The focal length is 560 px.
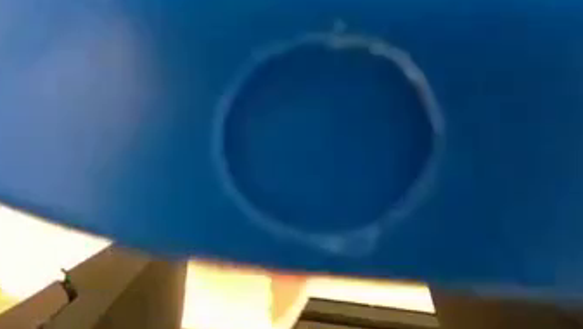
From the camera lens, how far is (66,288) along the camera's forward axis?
7.0 cm

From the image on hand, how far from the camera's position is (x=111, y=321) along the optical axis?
2.58 inches

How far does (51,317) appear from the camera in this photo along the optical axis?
0.205ft

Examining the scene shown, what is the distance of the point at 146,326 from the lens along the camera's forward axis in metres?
0.08

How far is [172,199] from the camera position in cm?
4.2

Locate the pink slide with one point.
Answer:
(243,303)

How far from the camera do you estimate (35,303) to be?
0.07 m

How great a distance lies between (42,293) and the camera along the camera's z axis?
69 millimetres
